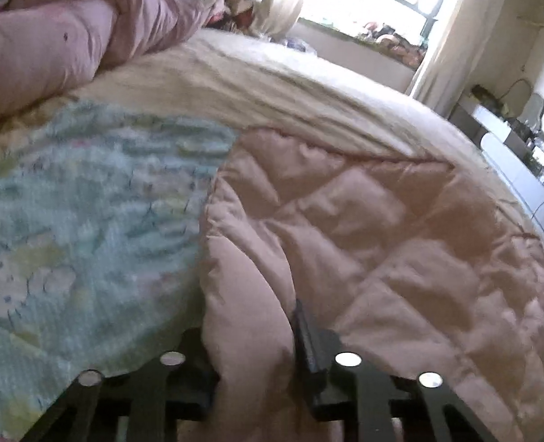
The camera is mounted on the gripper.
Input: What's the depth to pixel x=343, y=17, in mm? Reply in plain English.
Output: I'd say 2152 millimetres.
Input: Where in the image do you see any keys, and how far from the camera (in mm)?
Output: I don't see the keys anywhere in the frame.
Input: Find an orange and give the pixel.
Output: I can't see the orange here.
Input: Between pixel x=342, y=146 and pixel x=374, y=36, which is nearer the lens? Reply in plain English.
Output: Pixel x=342, y=146, by the look of it.
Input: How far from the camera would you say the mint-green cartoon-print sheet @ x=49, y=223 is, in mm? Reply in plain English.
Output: Roughly 210 millimetres from the viewpoint.
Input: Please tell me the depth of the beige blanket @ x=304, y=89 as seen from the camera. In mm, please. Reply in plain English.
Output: Maybe 715 millimetres.
